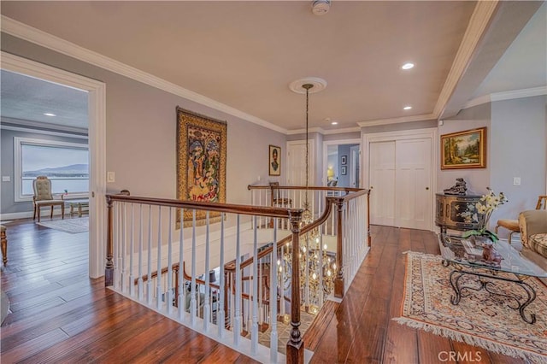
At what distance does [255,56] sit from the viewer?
2.51 meters

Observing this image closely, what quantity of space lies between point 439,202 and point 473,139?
1.21 meters

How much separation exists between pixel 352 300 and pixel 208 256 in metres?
1.42

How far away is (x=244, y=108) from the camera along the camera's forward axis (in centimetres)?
440

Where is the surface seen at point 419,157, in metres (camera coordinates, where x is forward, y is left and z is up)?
(4.92, -3.07, 0.51)

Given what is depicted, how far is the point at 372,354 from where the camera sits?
1.52m

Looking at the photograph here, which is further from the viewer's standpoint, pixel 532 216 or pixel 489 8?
pixel 532 216

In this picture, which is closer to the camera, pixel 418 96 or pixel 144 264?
pixel 144 264

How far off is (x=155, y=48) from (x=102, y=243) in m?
2.17

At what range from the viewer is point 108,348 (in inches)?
60.8

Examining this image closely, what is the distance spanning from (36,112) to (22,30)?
388 cm

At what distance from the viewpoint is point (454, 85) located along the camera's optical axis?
293 cm

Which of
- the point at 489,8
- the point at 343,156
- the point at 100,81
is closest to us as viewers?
the point at 489,8

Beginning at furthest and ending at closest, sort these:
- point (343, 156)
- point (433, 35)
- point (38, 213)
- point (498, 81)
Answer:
point (343, 156)
point (38, 213)
point (498, 81)
point (433, 35)

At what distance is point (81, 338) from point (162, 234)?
5.53 feet

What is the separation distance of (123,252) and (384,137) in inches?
205

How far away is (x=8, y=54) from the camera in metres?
2.02

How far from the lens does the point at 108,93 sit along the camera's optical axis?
2652 mm

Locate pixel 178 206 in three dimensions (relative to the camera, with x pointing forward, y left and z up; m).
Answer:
(1.89, 0.77, -0.20)

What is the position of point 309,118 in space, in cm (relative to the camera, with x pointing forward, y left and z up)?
(510, -79, 139)

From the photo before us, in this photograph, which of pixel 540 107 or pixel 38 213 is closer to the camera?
pixel 540 107

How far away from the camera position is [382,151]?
534cm

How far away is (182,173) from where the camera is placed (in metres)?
3.53
